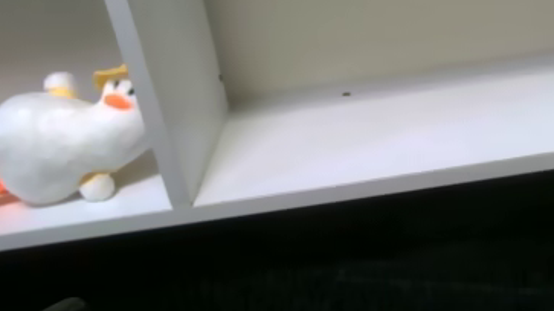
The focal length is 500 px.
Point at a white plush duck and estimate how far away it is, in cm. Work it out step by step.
Location: (58, 139)
Edge pixels: (23, 95), (39, 203)
Span in the image = √((39 - 23)² + (203 - 95)²) = 109 px
Real span ≈ 7.6 cm
Distance from the camera = focal length × real span / span in the image = 500 × 7.6 / 109 = 34.9 cm
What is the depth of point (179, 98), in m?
0.329
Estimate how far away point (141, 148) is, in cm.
35.0
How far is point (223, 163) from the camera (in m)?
0.367
